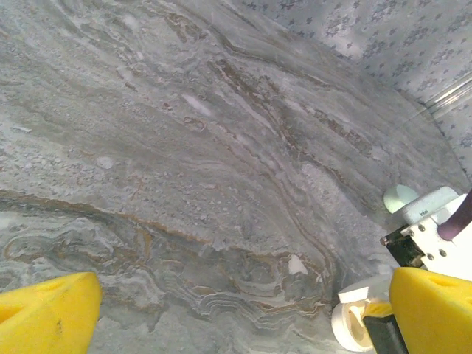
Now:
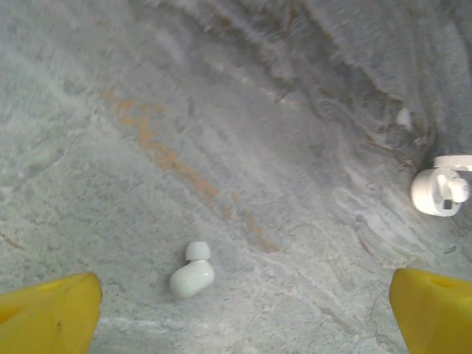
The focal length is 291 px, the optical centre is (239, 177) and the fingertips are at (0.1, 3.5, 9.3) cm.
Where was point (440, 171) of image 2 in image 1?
[349, 304]
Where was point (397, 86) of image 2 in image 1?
[276, 241]
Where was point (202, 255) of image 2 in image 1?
out of view
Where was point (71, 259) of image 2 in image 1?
out of view
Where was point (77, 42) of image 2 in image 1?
out of view
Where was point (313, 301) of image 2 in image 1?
out of view
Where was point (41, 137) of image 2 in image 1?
out of view
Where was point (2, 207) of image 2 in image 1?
out of view
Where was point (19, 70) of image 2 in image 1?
out of view
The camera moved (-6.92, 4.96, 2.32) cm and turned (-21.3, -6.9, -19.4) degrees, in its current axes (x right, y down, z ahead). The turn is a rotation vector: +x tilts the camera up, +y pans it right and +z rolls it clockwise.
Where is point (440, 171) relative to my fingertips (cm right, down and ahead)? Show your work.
In image 1: (349, 304)
Lens distortion: small
Corrected for the turn = (349, 304) rotated by (21.3, 6.9, 19.4) degrees = (348, 225)
Parallax in x = 348 − 440 = -92 px
Pixels from centre = 348 − 239 = 109 px
Depth = (focal length × move right − pixels from centre × move ahead) / parallax = (291 × (-6.92) − 109 × 2.32) / (-92) = (-2013.72 − 252.88) / (-92) = -2266.6 / (-92) = 24.6 cm
Right of the camera ≈ 17.3 cm
Down from the camera ≈ -0.5 cm
From the fingertips = (right, down, depth) − fingertips = (17.3, -0.5, 24.6) − (0.1, 3.5, 9.3) = (17.2, -4.0, 15.3) cm
Between the fingers? no
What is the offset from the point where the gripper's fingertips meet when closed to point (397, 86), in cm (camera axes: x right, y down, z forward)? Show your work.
In image 1: (276, 241)
Lens distortion: small
Corrected for the turn = (276, 241) rotated by (21.3, 6.9, 19.4) degrees = (306, 148)
Parallax in x = 306 − 397 = -91 px
Pixels from centre = 306 − 239 = 67 px
Depth = (focal length × move right − pixels from centre × move ahead) / parallax = (291 × (-6.92) − 67 × 2.32) / (-91) = (-2013.72 − 155.44) / (-91) = -2169.16 / (-91) = 23.8 cm
Right of the camera ≈ 13.1 cm
Down from the camera ≈ -7.5 cm
From the fingertips = (right, down, depth) − fingertips = (13.1, -7.5, 23.8) − (0.1, 3.5, 9.3) = (13.0, -11.0, 14.5) cm
Between the fingers? no
